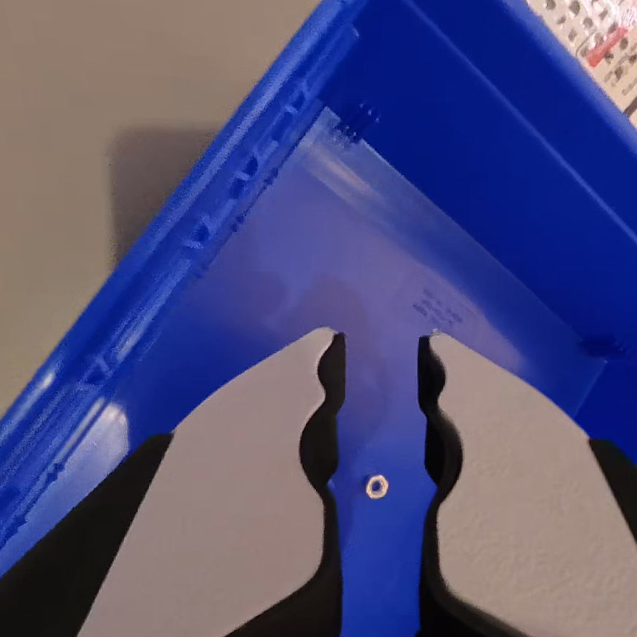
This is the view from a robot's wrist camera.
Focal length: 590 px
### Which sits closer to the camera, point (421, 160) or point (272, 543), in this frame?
point (272, 543)

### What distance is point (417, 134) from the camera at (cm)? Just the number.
22.9

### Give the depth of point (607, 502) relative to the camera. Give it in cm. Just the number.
7.6

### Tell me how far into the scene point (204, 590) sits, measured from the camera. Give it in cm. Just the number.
6.8

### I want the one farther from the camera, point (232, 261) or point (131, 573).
point (232, 261)

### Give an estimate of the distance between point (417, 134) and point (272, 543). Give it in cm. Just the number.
18.9

